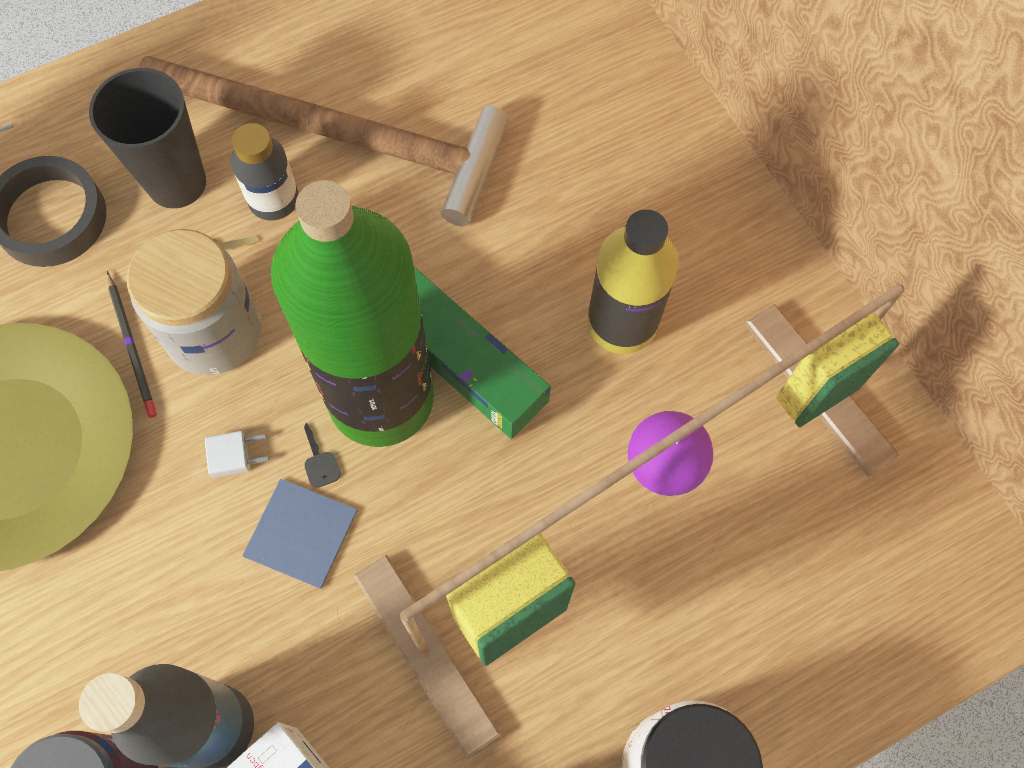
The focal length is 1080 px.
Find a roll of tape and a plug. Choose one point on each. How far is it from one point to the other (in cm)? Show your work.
Roll of tape: pixel (71, 239), depth: about 91.0 cm
Plug: pixel (230, 453), depth: about 85.5 cm
Difference in the image plane: about 23.1 cm
Depth difference = 91.0 - 85.5 = 5.5 cm
Distance = sqrt(difference in the image plane^2 + depth difference^2) = sqrt(23.1^2 + 5.5^2) = 23.7 cm
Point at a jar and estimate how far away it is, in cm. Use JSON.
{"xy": [194, 301], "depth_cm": 79.5}
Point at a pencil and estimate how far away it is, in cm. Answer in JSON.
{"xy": [131, 348], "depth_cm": 89.4}
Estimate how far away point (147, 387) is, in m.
0.885
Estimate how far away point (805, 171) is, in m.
0.912
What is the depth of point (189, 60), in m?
1.004
